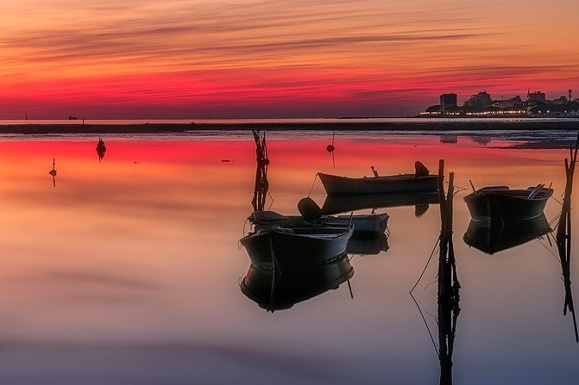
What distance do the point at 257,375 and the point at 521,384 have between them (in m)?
3.95

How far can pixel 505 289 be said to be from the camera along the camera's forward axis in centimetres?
2003

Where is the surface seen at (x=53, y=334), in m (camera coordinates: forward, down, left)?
(15.41, 2.60, 4.30)

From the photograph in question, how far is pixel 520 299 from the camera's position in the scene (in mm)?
18983

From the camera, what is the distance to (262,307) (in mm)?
17937

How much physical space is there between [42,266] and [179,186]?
2235cm

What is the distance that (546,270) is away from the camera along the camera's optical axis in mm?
22430

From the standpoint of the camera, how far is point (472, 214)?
31174 millimetres

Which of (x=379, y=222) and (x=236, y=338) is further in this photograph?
(x=379, y=222)

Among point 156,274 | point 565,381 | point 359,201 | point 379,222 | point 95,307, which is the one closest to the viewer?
point 565,381

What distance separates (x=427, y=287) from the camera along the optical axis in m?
20.0

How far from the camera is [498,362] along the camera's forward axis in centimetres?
1417

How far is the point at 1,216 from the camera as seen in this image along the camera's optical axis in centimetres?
3226

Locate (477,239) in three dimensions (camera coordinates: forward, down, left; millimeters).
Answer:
(27900, 1511, -5972)

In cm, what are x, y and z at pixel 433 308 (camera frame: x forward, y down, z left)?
(1789, 239, -294)

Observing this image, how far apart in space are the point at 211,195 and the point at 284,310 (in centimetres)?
2266

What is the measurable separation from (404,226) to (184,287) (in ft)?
43.9

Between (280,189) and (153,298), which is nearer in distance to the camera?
(153,298)

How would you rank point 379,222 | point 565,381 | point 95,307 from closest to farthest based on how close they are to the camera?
1. point 565,381
2. point 95,307
3. point 379,222

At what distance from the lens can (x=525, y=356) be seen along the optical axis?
47.8 feet

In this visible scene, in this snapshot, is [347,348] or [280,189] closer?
[347,348]

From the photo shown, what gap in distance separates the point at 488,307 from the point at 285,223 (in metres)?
6.39

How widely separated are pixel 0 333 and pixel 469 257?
1381cm
